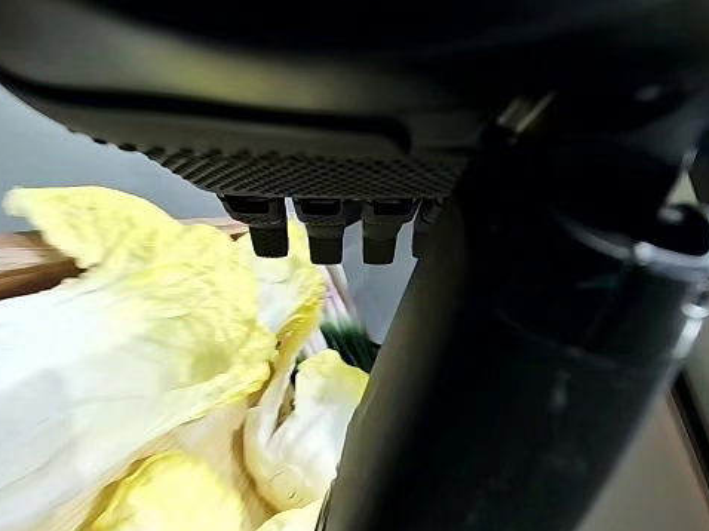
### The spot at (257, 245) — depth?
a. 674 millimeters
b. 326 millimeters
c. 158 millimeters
c.

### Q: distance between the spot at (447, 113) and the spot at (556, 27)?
14 millimeters

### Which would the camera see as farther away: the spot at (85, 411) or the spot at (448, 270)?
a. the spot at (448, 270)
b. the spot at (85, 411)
b.

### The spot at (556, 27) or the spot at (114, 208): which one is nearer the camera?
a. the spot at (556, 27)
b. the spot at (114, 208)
a.

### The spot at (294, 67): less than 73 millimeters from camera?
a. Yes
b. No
a.

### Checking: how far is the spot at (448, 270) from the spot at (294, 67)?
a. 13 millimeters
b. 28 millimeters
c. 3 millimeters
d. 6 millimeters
b.

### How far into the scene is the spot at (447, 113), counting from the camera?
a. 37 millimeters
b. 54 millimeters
b.

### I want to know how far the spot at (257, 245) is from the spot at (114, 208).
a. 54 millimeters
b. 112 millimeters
b.

